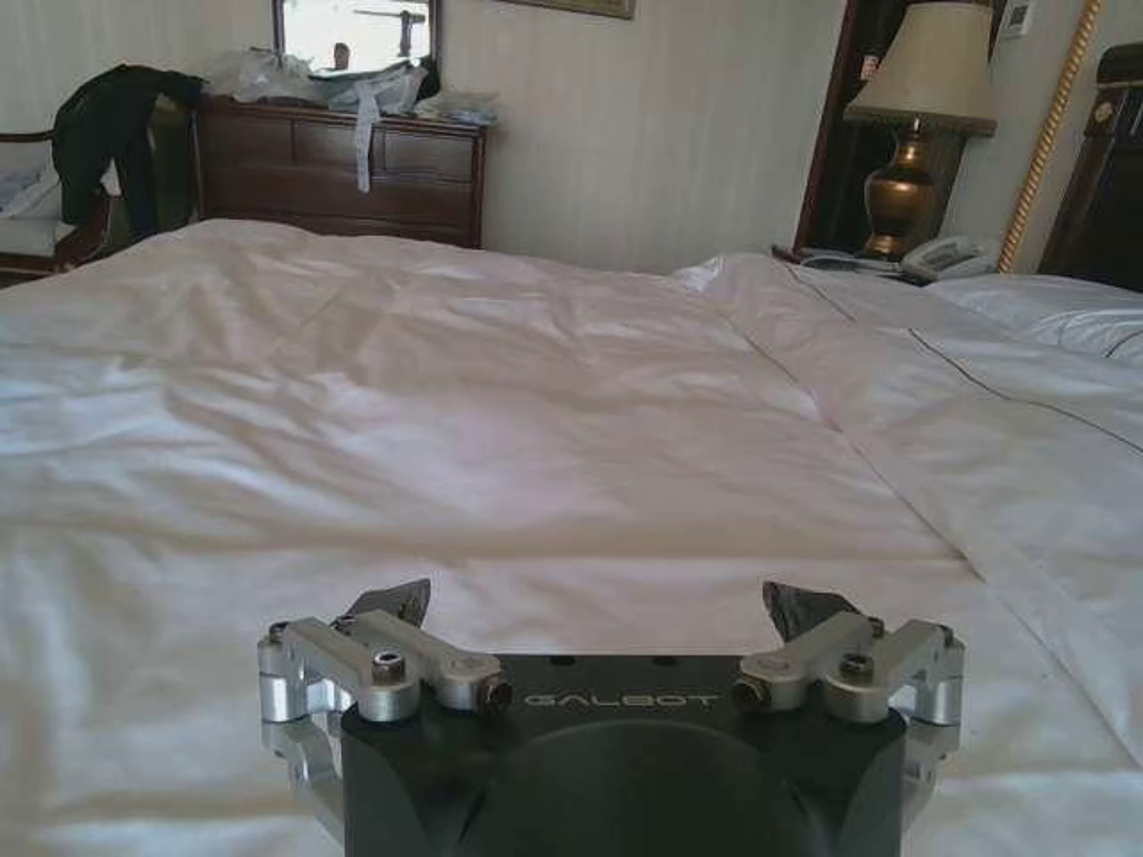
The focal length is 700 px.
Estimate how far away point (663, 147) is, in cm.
336.7
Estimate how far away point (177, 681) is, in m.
0.351
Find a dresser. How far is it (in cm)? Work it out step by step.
Pixel: (342, 170)
Edges: (195, 155), (483, 183)
Apparent size = sqrt((483 - 195)^2 + (183 - 155)^2) = 289 px
Physical size ≈ 116.1 cm
Depth = focal length * physical size / apparent size = 700 * 116.1 / 289 = 281.2 cm
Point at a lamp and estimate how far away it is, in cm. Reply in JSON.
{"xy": [920, 108], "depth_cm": 201.1}
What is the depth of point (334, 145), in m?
2.813
